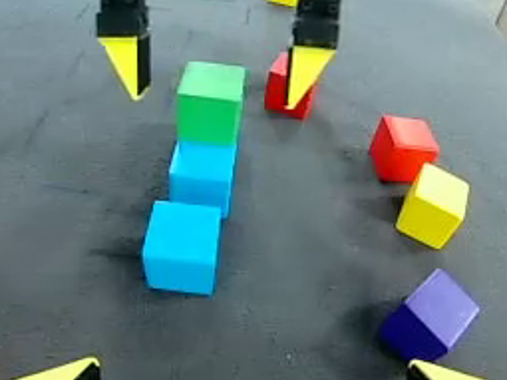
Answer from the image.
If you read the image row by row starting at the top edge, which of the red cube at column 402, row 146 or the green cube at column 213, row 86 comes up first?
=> the green cube
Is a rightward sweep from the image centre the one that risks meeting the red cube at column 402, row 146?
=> yes
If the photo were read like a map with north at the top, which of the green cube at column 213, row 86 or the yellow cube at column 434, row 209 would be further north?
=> the green cube
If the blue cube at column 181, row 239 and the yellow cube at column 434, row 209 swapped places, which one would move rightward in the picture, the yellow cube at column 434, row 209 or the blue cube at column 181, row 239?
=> the blue cube
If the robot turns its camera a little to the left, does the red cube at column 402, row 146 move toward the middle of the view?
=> no
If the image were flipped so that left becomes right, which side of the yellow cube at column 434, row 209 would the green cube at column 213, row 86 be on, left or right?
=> right
